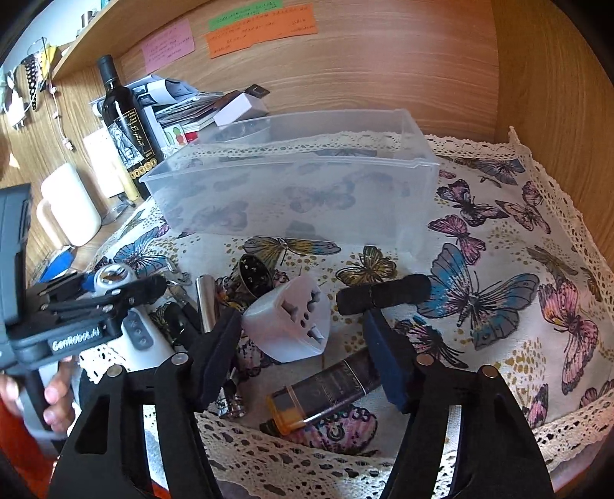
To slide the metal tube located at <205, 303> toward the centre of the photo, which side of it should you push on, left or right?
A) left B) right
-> A
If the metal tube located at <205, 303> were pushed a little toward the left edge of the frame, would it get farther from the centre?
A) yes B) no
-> A
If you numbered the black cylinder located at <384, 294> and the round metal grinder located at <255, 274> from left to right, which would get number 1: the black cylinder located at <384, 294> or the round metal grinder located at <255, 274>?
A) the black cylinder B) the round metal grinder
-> B
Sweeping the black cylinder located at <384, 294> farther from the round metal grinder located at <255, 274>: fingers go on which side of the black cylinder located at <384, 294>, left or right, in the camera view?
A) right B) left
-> B
